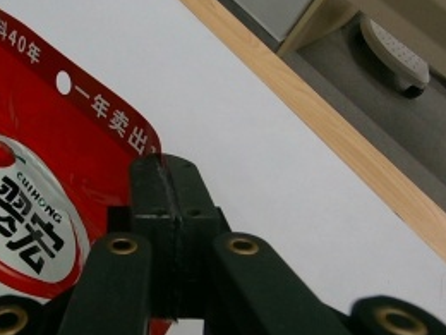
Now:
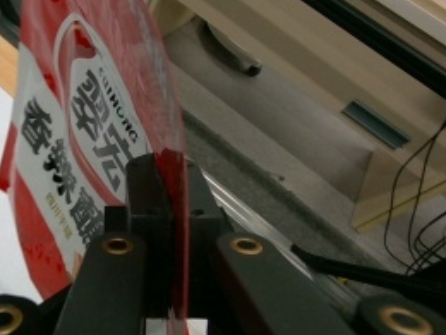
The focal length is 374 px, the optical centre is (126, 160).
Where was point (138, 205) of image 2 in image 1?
on the gripper
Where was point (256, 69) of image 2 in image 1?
[418, 90]
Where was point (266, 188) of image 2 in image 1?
hidden
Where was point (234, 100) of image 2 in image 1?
[387, 122]
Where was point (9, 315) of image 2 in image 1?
on the gripper
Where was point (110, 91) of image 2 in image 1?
moved
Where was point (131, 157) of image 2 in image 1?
moved
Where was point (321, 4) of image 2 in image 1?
out of view
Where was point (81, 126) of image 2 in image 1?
moved
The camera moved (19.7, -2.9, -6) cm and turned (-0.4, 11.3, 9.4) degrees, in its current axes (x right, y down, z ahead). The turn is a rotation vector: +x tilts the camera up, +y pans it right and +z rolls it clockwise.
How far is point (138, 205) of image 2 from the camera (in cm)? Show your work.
In image 1: it moves with the camera, so can't triangulate
Depth ≈ 8.5 cm
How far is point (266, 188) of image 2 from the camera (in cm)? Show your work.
In image 1: hidden, so can't triangulate
Depth ≈ 142.4 cm
